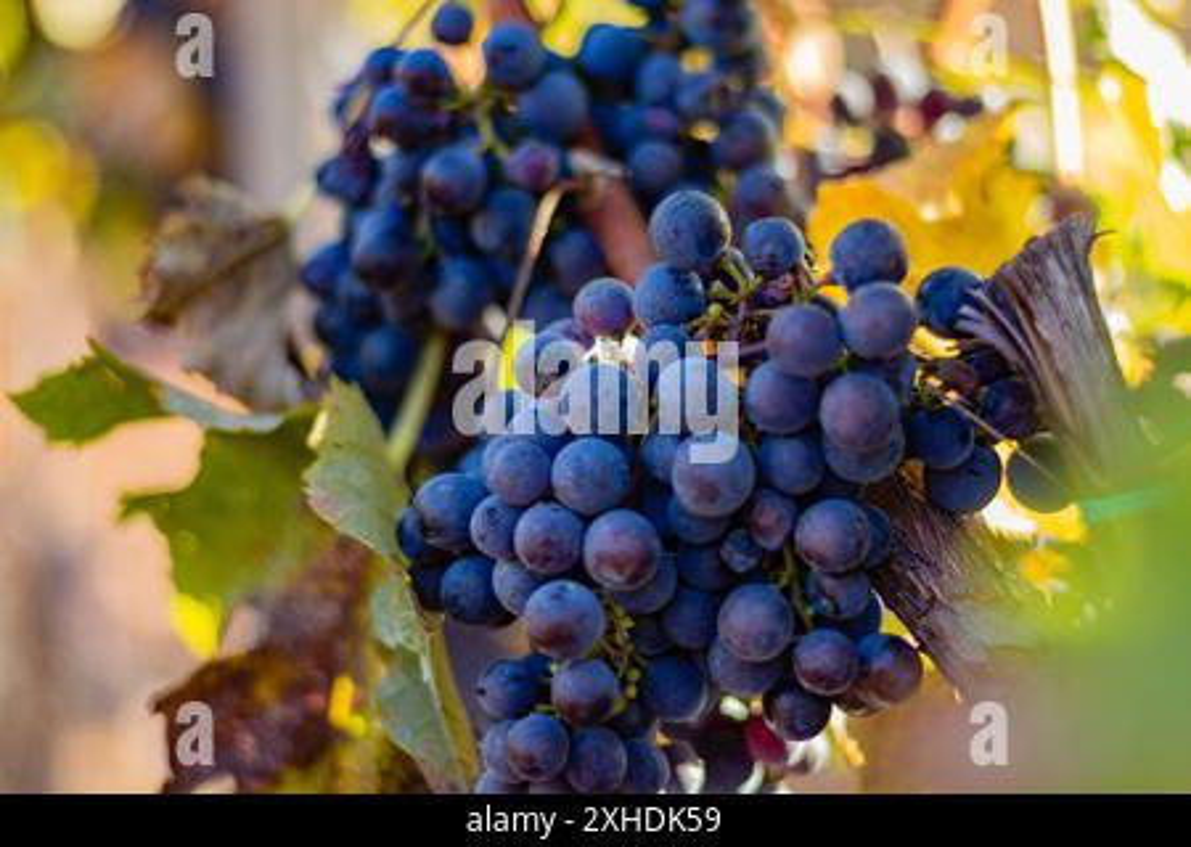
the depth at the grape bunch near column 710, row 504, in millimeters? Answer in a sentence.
Looking through the camera, the grape bunch near column 710, row 504 is about 423 millimeters away.
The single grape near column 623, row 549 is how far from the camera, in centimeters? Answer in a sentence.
The distance from the camera to the single grape near column 623, row 549 is 42.6 centimeters.
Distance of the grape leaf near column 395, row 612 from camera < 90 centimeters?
yes
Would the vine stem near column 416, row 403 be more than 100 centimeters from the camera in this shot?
no
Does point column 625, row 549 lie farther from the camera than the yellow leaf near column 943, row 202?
no
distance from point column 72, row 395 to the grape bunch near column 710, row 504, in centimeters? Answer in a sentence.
The 3D distance between point column 72, row 395 and the grape bunch near column 710, row 504 comes to 19.3 centimeters.
